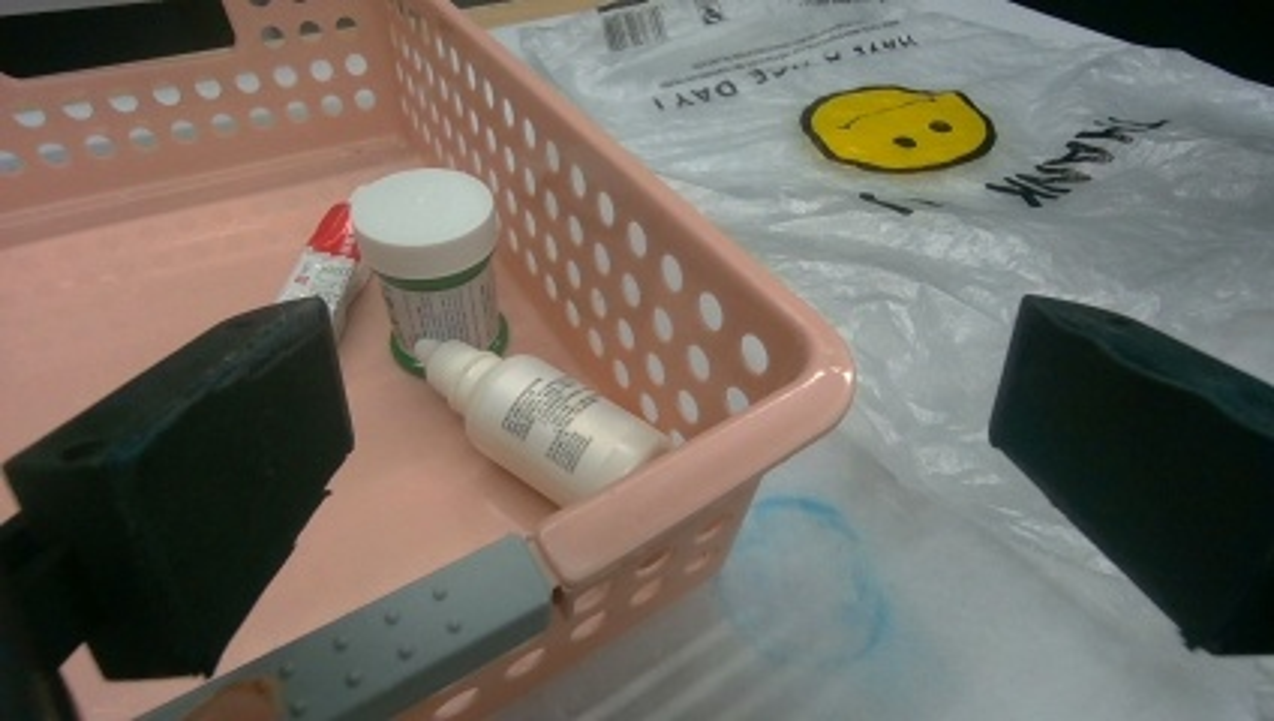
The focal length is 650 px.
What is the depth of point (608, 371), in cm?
19.7
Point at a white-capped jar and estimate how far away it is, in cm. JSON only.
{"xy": [422, 214], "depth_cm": 18.4}
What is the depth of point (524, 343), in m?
0.225
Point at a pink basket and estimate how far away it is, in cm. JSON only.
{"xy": [178, 157], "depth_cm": 27.5}
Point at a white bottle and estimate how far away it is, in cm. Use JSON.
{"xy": [563, 440], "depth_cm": 16.3}
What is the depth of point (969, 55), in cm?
42.3
